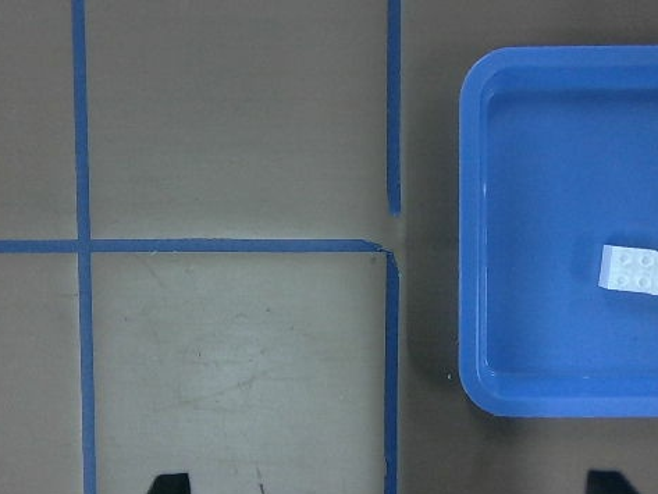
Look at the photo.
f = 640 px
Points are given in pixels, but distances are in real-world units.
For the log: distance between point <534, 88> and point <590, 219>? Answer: Around 10.8 centimetres.
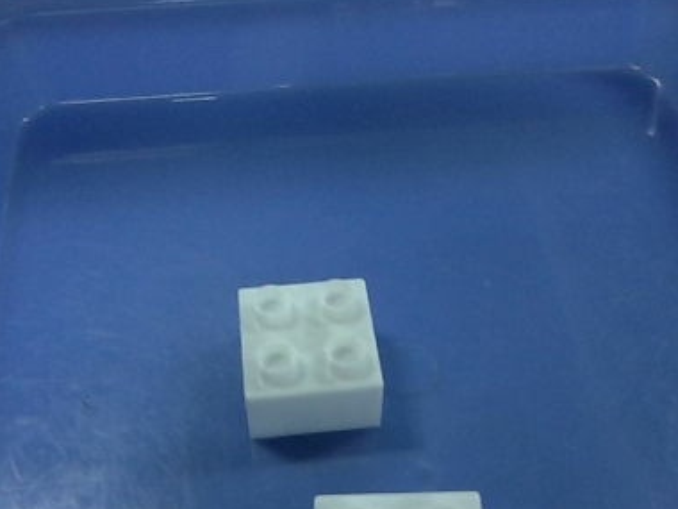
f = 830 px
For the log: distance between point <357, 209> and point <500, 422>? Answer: Around 8.0 centimetres.
